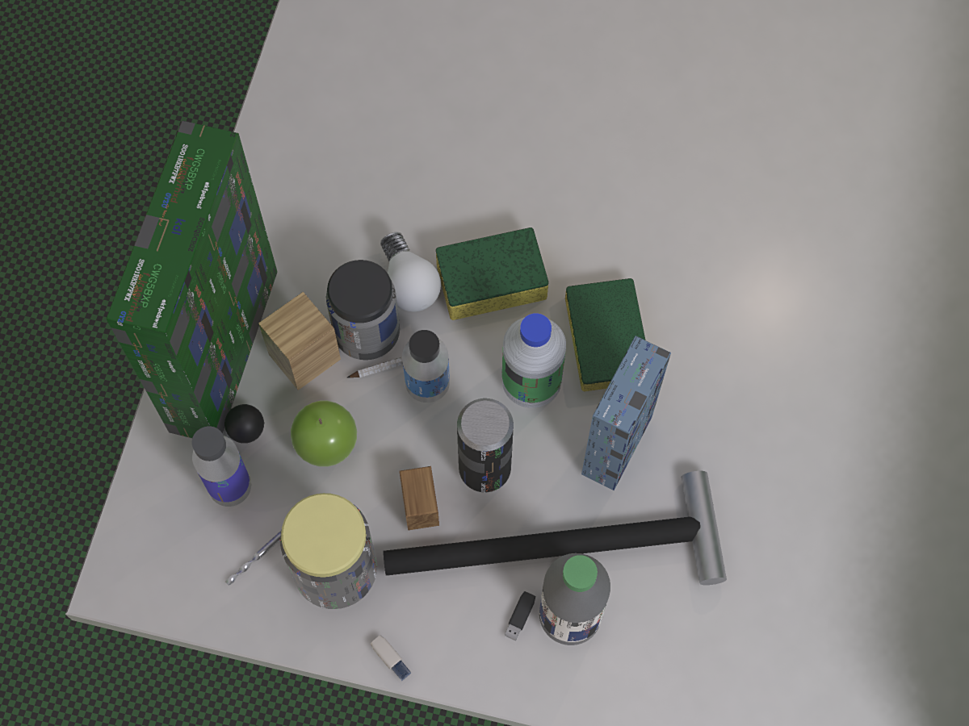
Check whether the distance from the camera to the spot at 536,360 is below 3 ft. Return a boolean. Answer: false
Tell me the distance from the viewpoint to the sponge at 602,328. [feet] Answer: 5.2 ft
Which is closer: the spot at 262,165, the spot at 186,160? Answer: the spot at 186,160
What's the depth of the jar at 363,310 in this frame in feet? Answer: 4.9 ft
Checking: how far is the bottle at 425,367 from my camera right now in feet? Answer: 4.9 ft
